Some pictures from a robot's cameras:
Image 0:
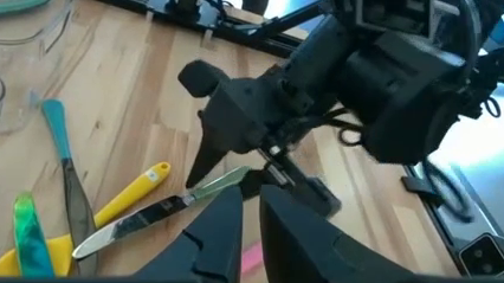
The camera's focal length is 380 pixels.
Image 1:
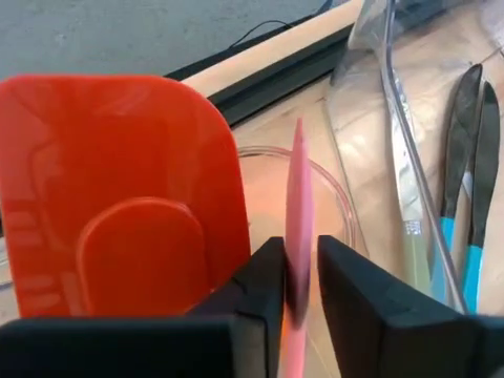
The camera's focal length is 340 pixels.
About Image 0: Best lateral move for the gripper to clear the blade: right.
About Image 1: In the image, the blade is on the right.
